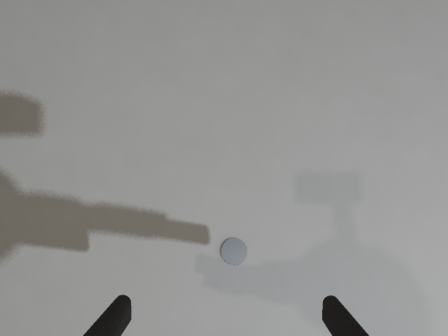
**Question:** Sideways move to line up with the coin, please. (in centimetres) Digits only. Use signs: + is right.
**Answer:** 0.5

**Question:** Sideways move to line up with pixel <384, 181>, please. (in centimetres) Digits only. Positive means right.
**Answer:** 14.8

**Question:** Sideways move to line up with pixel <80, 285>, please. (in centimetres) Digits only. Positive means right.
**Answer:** -10.9

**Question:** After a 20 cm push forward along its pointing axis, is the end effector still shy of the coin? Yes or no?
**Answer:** no

